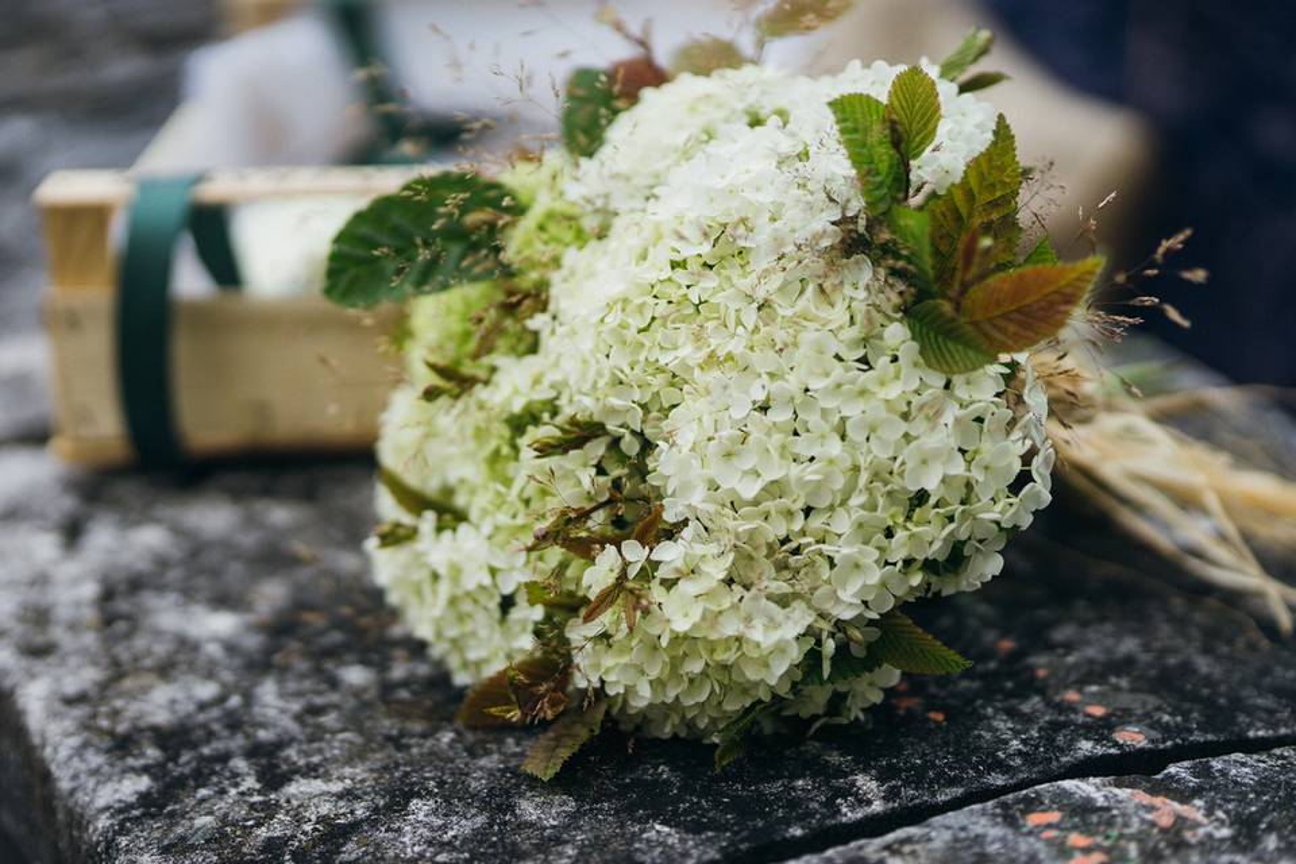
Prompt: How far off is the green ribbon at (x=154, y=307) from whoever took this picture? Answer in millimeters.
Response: approximately 809mm

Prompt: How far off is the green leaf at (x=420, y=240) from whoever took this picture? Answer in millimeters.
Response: approximately 640mm

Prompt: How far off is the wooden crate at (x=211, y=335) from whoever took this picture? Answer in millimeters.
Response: approximately 832mm

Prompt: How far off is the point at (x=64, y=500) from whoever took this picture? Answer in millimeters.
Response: approximately 835mm

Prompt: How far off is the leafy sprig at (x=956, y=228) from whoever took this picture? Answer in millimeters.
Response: approximately 568mm

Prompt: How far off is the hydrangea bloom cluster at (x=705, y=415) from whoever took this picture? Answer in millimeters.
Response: approximately 568mm

